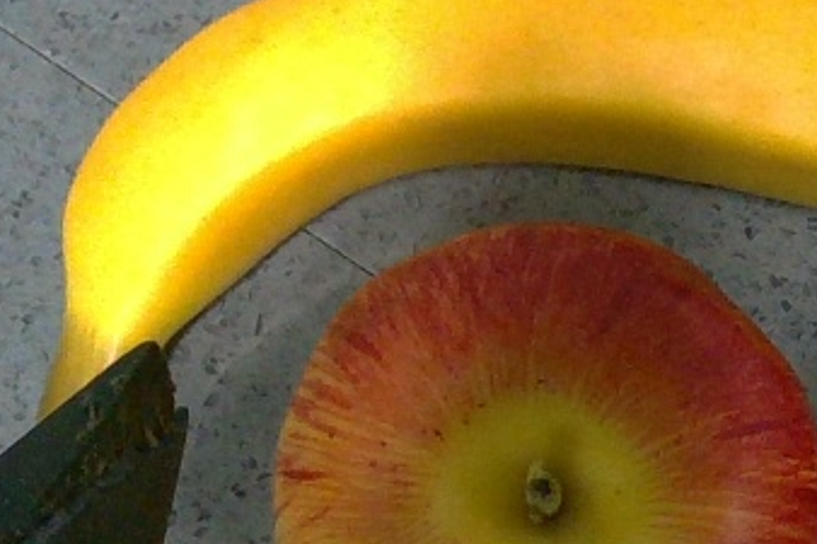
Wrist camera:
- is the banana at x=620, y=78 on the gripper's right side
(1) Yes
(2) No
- (1) Yes
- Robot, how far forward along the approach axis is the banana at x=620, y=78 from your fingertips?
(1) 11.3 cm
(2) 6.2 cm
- (2) 6.2 cm
